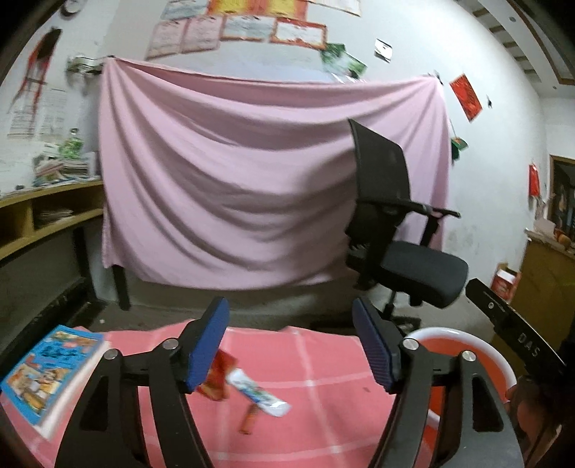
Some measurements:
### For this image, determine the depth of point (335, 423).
Approximately 17cm.

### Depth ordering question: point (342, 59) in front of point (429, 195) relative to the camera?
Yes.

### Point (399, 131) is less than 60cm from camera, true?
No.

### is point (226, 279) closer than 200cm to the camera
Yes.

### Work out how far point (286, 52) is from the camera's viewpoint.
Approximately 77cm.

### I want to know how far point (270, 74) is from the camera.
Approximately 80cm.

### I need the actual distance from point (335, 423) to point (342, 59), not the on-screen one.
Approximately 131cm.

